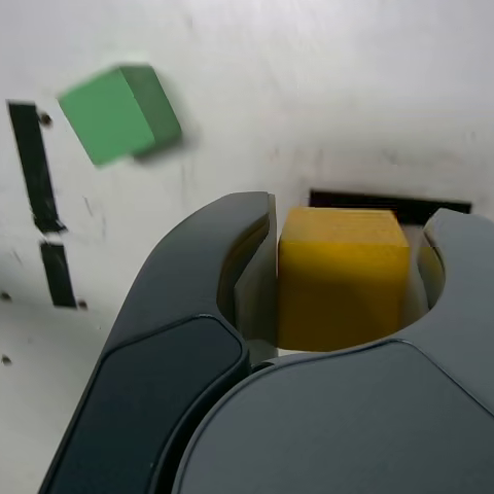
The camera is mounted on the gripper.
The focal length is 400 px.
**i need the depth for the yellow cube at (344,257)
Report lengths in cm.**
about 10.9 cm

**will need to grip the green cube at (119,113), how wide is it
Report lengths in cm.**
about 5.2 cm

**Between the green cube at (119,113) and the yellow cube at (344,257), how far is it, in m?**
about 0.148 m

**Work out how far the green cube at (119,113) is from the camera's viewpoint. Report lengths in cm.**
about 20.0 cm

